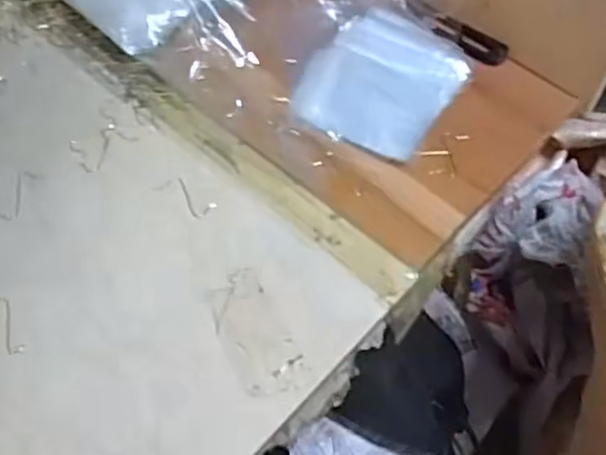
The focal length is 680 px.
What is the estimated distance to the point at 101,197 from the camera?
17.07 inches

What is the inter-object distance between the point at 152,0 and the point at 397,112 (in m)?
0.19

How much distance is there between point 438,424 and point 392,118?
0.29 metres

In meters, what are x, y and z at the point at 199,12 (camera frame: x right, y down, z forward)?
(-0.072, -0.150, 0.472)

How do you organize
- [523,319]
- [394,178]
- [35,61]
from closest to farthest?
[394,178] → [35,61] → [523,319]

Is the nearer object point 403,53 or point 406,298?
point 406,298

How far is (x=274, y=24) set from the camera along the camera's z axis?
1.625ft

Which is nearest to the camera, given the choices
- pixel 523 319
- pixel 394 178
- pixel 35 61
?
pixel 394 178

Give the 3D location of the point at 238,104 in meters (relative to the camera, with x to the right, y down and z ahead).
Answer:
(-0.044, -0.085, 0.468)

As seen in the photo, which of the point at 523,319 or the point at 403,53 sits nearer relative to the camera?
the point at 403,53

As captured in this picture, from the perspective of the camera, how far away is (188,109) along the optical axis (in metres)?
0.47

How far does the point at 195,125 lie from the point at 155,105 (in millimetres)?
34

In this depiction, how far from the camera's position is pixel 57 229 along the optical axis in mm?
420

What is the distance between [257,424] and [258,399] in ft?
0.04

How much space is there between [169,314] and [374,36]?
0.822 feet

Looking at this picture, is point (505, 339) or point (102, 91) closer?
point (102, 91)

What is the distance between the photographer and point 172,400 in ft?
1.20

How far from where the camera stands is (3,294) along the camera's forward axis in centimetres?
39.4

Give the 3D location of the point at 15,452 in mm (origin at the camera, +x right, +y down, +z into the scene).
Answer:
(-143, 112, 349)

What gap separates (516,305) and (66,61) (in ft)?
1.50

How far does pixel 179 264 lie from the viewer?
1.335 ft

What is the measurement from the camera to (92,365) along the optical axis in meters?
0.38

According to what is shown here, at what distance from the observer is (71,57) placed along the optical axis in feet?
1.63
